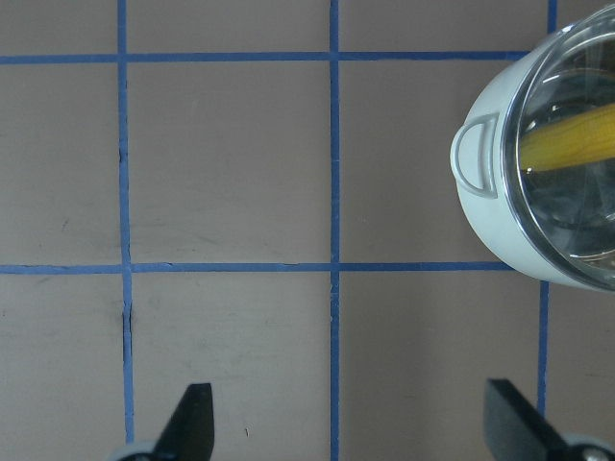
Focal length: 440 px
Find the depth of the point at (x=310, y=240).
Approximately 508 millimeters
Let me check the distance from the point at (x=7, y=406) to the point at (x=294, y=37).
Approximately 543 millimeters
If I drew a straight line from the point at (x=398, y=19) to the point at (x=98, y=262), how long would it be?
Approximately 437 millimeters
